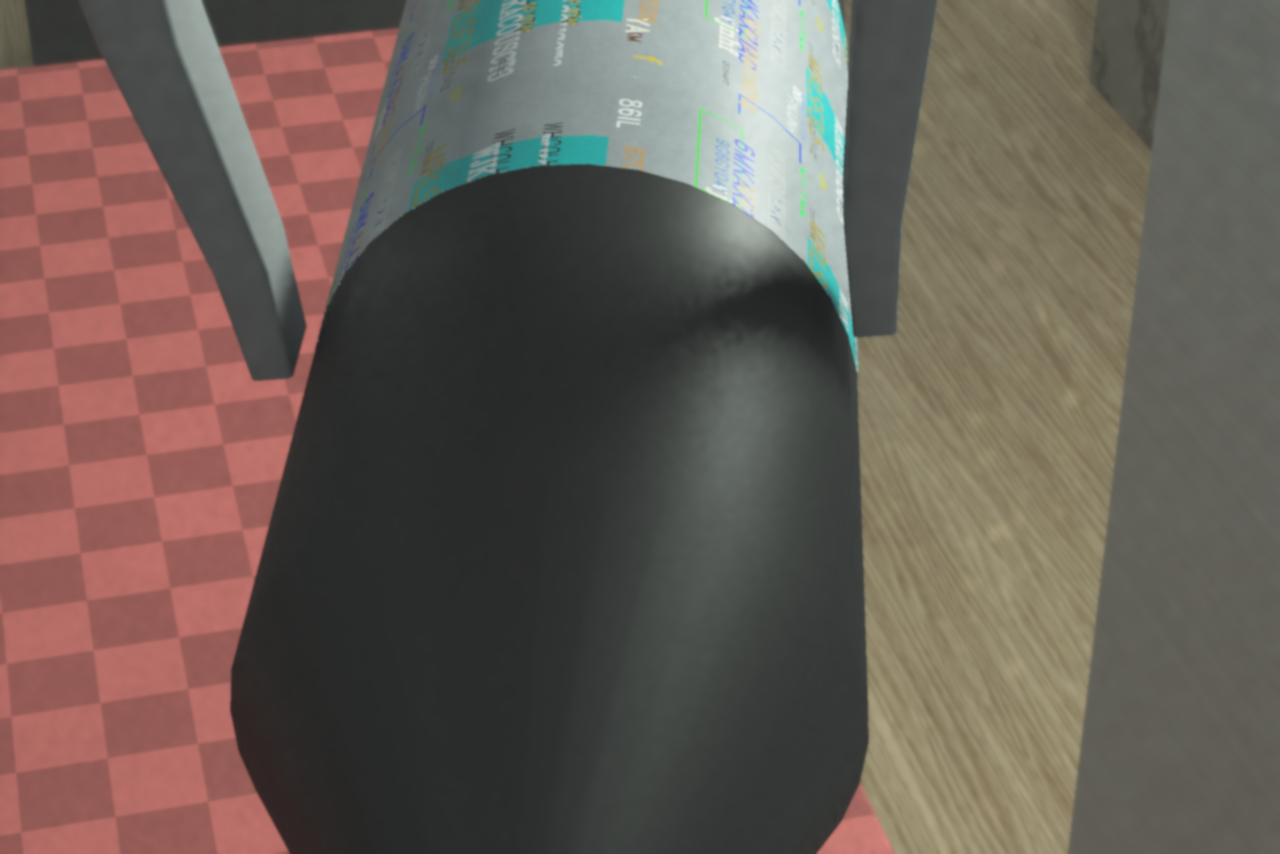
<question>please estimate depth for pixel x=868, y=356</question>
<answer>About 238.3 cm.</answer>
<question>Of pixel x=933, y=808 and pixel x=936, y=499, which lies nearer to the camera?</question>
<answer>Pixel x=933, y=808.</answer>
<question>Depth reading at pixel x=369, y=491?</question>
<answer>About 34.2 cm.</answer>
